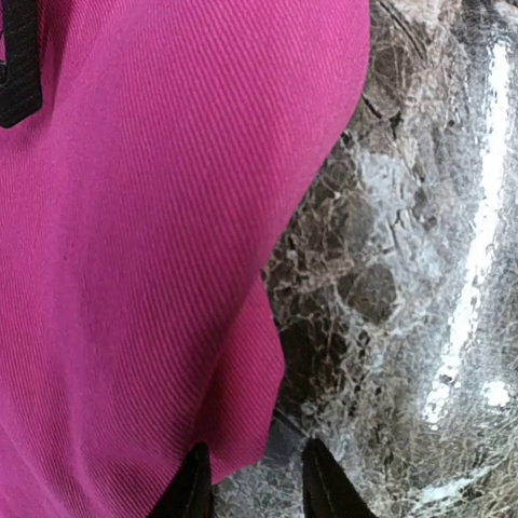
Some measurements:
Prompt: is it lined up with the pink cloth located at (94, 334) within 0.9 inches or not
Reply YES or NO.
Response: NO

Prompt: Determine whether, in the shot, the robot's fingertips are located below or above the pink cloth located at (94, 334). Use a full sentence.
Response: In the shot, the robot's fingertips are below the pink cloth located at (94, 334).

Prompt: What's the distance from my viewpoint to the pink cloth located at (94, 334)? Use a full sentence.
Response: The camera sees the pink cloth located at (94, 334) at a depth of 3.6 inches.

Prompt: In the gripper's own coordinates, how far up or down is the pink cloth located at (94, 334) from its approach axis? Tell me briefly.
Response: It's 1.2 inches up.

